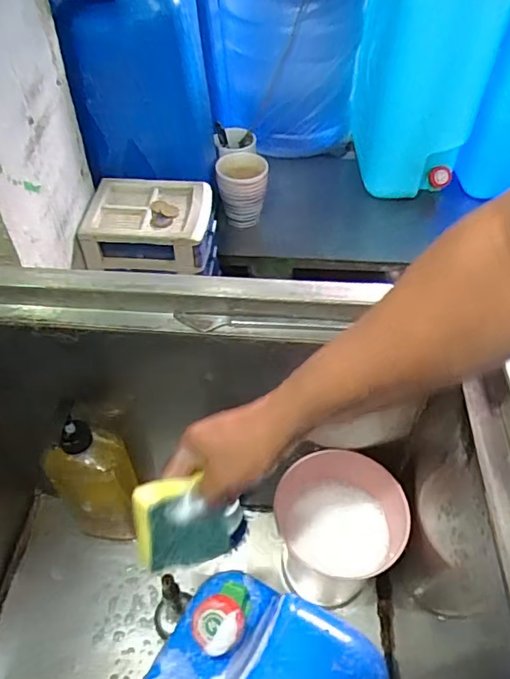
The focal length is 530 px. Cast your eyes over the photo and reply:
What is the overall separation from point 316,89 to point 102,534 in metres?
0.88

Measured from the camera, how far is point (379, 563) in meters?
0.62

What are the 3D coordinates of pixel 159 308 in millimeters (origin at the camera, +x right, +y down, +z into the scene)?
(-92, -30, 512)

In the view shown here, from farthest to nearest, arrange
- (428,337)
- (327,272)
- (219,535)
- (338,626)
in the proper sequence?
(327,272), (219,535), (338,626), (428,337)

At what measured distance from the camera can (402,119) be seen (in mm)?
946

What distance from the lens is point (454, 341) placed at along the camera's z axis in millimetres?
348

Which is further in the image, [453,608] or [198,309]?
[453,608]

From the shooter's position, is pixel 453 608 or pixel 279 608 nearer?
pixel 279 608

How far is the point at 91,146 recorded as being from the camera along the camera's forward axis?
748 millimetres

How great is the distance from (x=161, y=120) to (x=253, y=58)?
0.876ft

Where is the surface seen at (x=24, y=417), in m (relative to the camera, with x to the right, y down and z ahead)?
(-0.287, 0.097, 0.656)

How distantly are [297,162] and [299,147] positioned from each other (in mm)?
30

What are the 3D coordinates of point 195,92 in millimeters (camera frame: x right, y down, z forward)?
(-93, -389, 831)

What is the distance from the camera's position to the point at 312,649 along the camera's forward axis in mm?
381

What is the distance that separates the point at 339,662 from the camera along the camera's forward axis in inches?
14.74

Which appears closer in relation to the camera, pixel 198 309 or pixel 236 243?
pixel 198 309

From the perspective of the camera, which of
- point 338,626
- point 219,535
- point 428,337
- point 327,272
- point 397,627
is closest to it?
point 428,337

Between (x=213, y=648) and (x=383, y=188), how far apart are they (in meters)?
0.84

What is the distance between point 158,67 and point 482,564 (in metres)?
0.74

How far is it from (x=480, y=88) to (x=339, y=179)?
339 mm

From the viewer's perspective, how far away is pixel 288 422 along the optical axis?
15.71 inches

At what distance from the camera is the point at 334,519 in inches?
25.49

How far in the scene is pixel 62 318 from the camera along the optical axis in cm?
50.9
